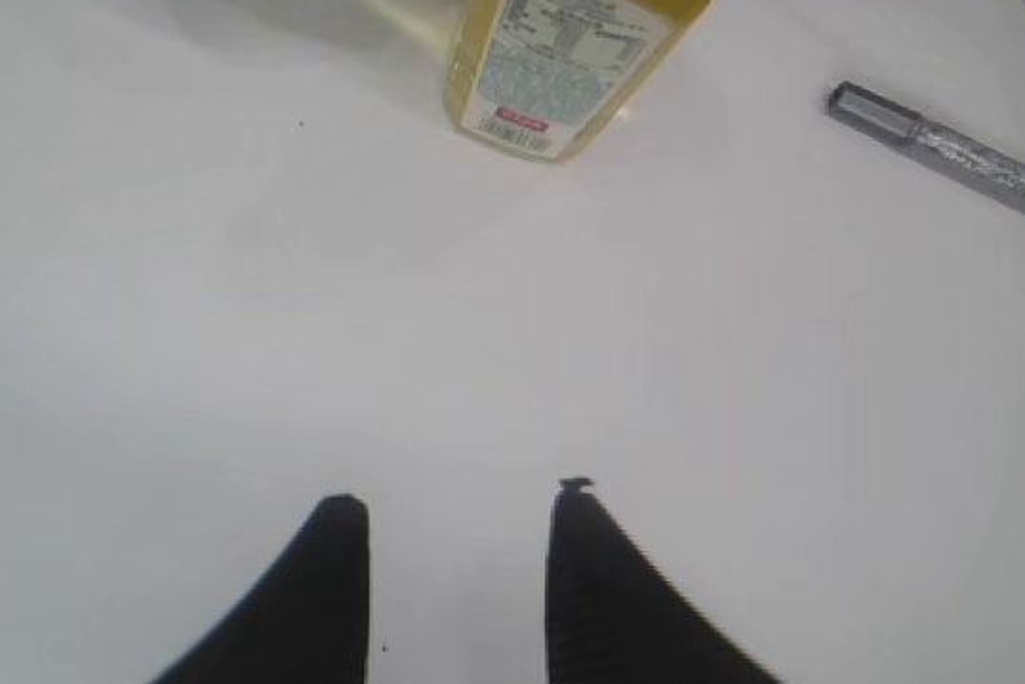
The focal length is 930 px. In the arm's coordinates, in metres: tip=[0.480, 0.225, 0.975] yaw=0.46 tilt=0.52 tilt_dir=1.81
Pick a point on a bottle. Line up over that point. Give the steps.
Bottle: pixel (593, 4)
Spot straight below the gripper: (377, 488)
Error right in the picture ≈ 0.044 m
Error up in the picture ≈ 0.122 m
Picture right, in the arm's axes = (cos(yaw), sin(yaw)) = (cos(0.46), sin(0.46)) = (0.896, 0.444)
Picture up, in the arm's axes = (-sin(yaw), cos(yaw)) = (-0.444, 0.896)
Move = error right × picture right + error up × picture up = 0.044 × (0.896, 0.444) + 0.122 × (-0.444, 0.896) = (-0.015, 0.129) m
Goal = tip + move = (0.480, 0.225) + (-0.015, 0.129) = (0.465, 0.354) m
Length of the move = √((-0.015)² + 0.129²) = 0.130 m
Lined up already (within 0.02 m)? 0.130 ≥ 0.02, so no
